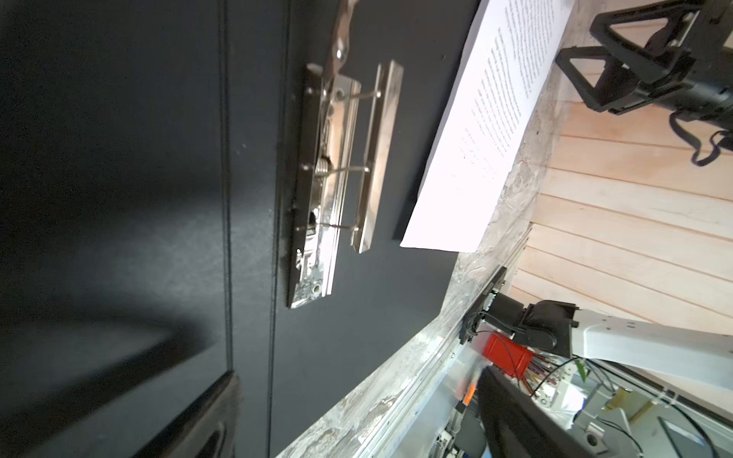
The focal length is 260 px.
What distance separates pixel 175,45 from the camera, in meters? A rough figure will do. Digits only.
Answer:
0.07
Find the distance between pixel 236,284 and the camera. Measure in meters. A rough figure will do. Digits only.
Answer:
0.10
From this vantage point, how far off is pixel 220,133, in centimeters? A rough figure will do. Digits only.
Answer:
8
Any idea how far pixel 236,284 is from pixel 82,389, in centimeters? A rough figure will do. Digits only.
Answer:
5
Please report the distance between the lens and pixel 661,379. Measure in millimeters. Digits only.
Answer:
627
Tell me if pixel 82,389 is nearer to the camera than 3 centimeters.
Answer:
no
